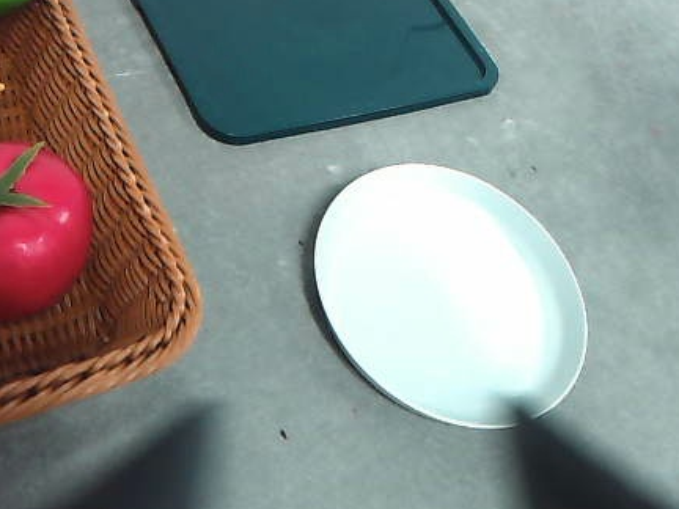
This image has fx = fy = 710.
the white plate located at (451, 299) distance from fingertips: 13.5 in.
